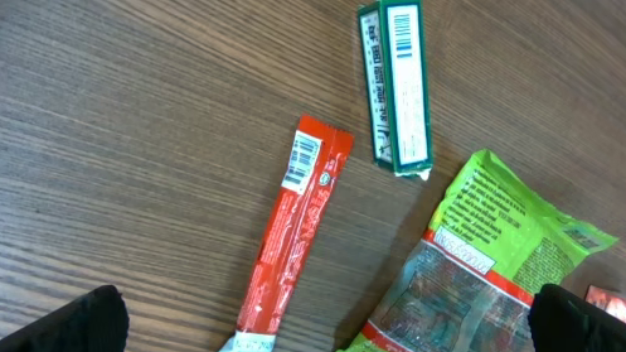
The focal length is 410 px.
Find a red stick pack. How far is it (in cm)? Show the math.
Location: (323, 143)
Endpoints: (262, 242), (305, 257)
Apparent size = √((305 - 262)² + (257 - 242)²) = 46 px
Physical size ≈ 2.7 cm
Distance = focal length × physical size / apparent size = 410 × 2.7 / 46 = 24.1 cm
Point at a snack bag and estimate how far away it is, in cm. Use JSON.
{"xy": [443, 337], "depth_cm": 27.1}
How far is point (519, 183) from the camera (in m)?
0.268
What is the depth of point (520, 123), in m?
0.297
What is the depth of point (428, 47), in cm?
25.9
